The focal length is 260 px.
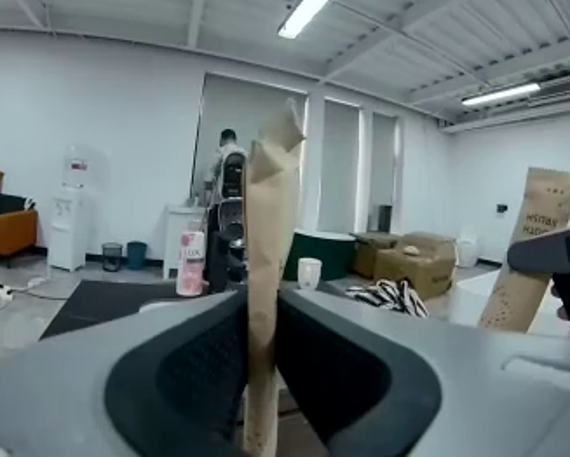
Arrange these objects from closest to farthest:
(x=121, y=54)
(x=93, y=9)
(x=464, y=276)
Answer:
(x=93, y=9) → (x=121, y=54) → (x=464, y=276)

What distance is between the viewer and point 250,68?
10.528 ft

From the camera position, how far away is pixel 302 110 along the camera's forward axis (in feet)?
12.136

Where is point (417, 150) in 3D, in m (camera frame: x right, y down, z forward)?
(2.580, -1.396, 4.662)

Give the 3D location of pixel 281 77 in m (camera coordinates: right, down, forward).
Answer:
(-0.027, -2.196, 3.430)

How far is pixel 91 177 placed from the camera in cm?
253.7

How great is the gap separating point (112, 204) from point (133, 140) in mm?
818

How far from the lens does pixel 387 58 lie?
2989 mm

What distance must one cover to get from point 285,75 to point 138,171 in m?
2.484

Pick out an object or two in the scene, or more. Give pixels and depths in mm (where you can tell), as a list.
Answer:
- tan paper pack [269, 279]
- cup [309, 272]: 866 mm

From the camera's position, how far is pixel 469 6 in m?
1.684

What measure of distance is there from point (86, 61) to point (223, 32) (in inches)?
71.12

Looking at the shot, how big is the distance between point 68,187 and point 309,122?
10.728ft

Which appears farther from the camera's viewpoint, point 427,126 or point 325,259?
point 427,126

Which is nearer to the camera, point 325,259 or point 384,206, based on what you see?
point 325,259

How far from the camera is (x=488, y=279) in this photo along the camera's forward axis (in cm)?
175.0

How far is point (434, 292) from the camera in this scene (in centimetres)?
297.5

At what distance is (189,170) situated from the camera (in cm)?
309.3
